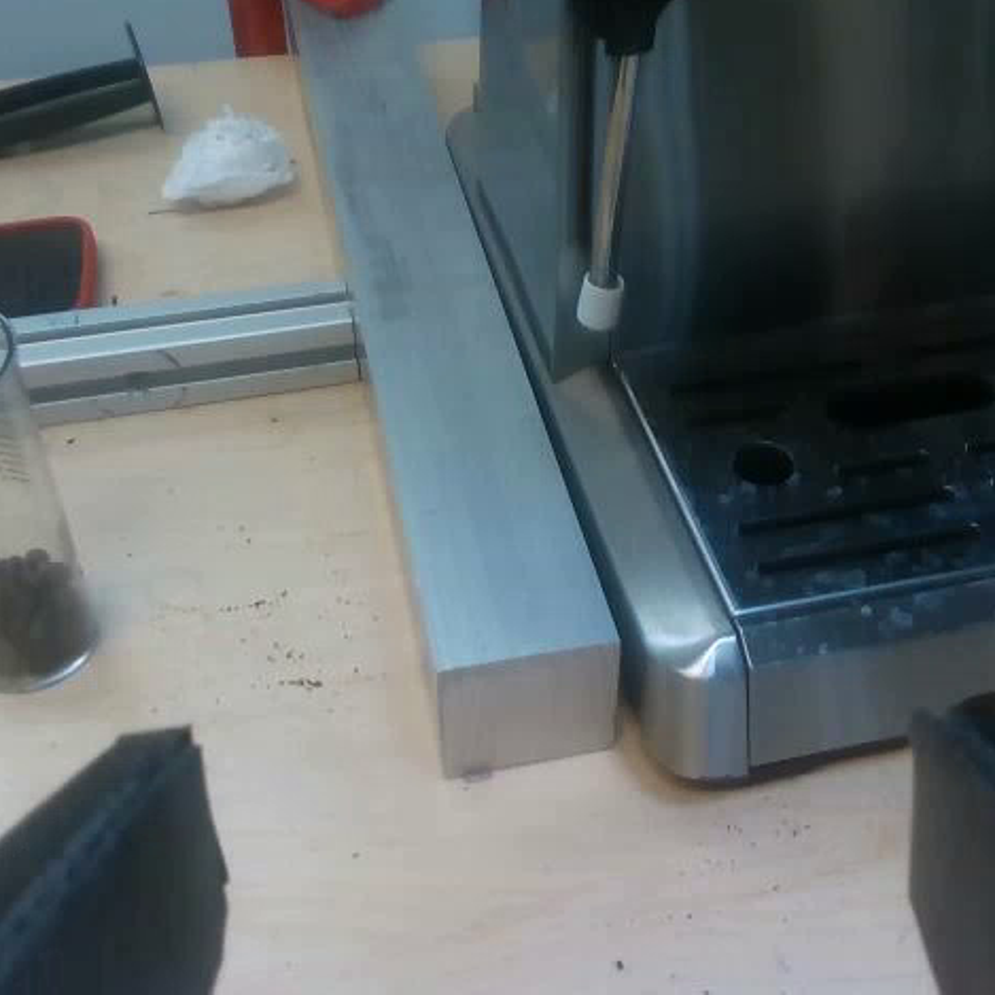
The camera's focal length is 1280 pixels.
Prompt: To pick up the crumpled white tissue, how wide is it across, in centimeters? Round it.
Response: 5 centimetres

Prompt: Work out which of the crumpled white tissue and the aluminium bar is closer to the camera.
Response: The aluminium bar

